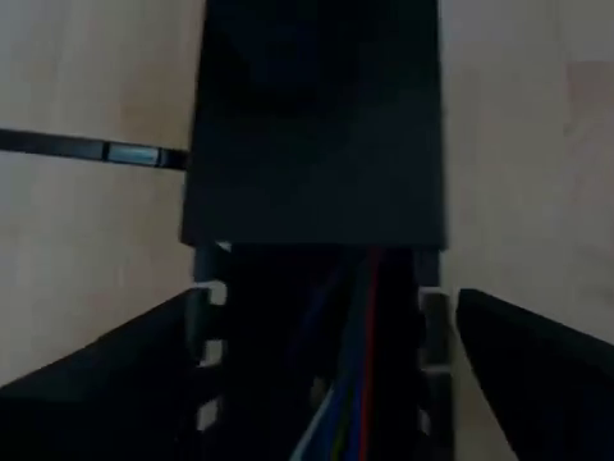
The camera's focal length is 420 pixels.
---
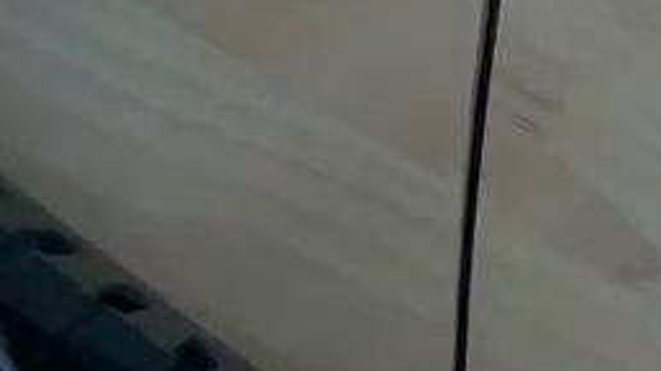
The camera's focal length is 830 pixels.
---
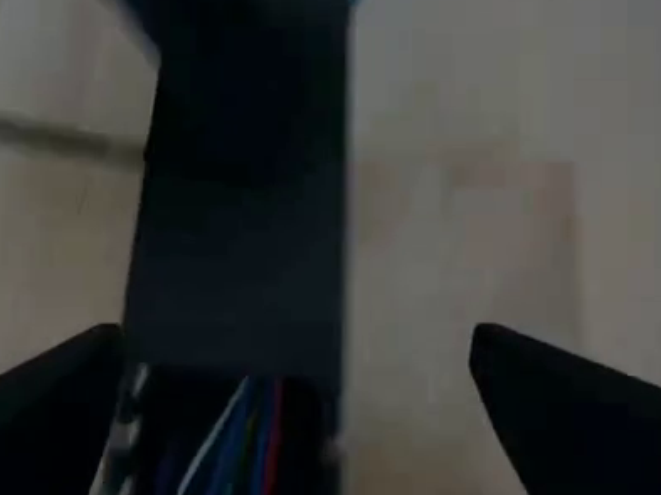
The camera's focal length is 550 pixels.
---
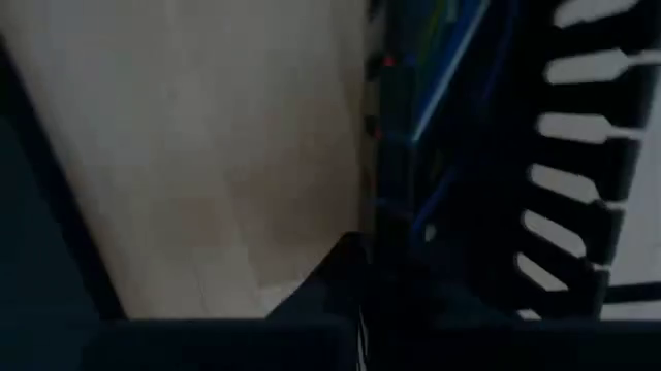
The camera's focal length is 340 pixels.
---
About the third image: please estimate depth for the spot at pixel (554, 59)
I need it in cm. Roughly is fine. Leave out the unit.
22
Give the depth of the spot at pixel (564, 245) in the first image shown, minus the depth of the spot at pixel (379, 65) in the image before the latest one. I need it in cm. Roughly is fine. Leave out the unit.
-9
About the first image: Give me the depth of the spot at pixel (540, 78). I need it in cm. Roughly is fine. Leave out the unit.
13
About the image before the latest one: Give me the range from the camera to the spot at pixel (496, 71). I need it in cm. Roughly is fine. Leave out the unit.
21
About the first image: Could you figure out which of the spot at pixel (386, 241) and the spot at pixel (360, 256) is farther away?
spot at pixel (360, 256)
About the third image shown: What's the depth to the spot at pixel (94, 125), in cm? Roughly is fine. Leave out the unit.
19
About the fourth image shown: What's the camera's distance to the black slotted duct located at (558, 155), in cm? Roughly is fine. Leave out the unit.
10
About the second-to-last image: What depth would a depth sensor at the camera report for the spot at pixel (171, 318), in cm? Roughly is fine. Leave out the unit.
17
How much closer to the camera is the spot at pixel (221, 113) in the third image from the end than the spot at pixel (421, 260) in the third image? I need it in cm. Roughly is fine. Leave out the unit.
3
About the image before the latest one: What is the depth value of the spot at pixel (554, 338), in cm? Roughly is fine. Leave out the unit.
18
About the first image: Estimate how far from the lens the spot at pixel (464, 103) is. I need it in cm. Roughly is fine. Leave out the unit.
13
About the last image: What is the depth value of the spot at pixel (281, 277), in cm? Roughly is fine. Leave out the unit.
12
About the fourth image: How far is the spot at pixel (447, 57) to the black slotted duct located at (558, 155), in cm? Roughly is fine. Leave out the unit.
5
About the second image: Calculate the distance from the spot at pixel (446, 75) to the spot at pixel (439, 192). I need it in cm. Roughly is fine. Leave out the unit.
2
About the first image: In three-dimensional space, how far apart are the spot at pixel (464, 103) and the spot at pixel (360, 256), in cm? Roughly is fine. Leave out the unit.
6
